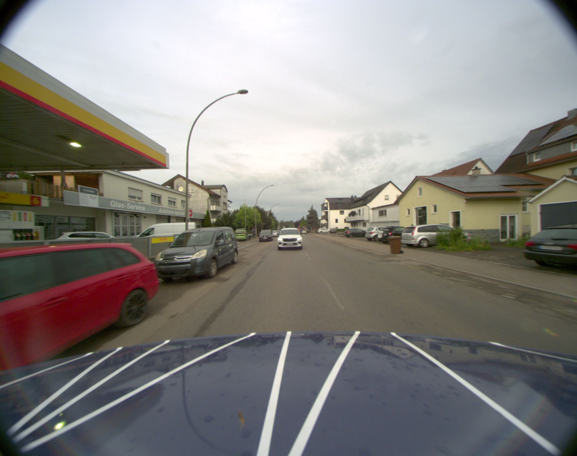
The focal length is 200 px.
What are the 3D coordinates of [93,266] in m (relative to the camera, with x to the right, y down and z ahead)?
(-2.90, 0.53, 2.99)

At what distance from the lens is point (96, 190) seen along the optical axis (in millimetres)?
15975

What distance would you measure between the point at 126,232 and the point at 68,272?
25395 millimetres

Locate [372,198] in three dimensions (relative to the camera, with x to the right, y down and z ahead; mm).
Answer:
(19725, -7597, 48286)

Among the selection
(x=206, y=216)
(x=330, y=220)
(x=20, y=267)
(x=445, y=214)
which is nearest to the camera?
(x=20, y=267)

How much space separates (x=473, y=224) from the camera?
15.5 meters

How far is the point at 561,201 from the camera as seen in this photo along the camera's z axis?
1015 cm

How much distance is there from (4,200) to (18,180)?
8.28m

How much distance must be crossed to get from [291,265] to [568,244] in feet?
28.6

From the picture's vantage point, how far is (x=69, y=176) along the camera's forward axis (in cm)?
1587

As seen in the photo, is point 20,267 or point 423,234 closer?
point 20,267

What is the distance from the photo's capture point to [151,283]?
13.1ft

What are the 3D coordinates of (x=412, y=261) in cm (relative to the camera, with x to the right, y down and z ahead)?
(595, 153, 981)

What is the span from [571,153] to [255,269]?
92.4 feet

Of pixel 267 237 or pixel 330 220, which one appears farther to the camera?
pixel 330 220

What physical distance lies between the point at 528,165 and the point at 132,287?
32494 mm

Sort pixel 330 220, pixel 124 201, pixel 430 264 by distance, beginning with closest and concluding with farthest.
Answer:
1. pixel 430 264
2. pixel 124 201
3. pixel 330 220

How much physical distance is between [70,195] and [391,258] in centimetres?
2123

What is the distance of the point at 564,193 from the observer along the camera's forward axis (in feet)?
32.8

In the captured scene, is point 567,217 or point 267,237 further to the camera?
point 267,237

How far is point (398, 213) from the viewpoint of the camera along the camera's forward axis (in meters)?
29.6

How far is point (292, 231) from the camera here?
19.1m

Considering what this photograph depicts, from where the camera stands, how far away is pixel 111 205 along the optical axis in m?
17.3
